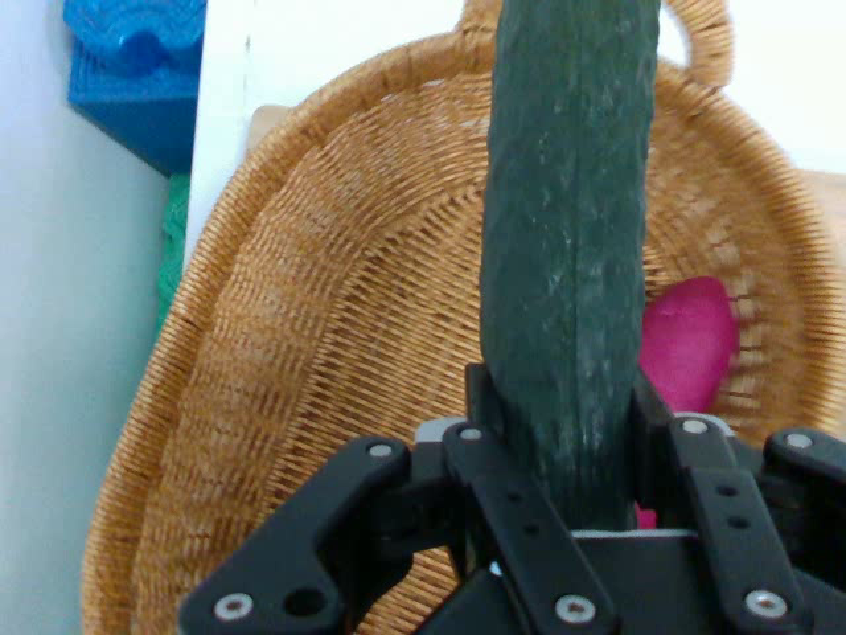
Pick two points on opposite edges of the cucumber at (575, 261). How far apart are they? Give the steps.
Real size ≈ 3.3 cm
Endpoints: (482, 256), (641, 265)
Size in pixels = √((641 − 482)² + (265 − 256)²) = 159 px
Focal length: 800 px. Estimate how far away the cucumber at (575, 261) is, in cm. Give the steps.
Depth = focal length × real size ÷ size in pixels = 800 × 3.3 ÷ 159 = 16.6 cm
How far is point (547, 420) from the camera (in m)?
0.161
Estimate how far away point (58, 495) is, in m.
0.554
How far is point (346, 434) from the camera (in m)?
0.384
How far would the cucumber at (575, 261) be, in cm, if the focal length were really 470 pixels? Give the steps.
Depth = focal length × real size ÷ size in pixels = 470 × 3.3 ÷ 159 = 9.8 cm
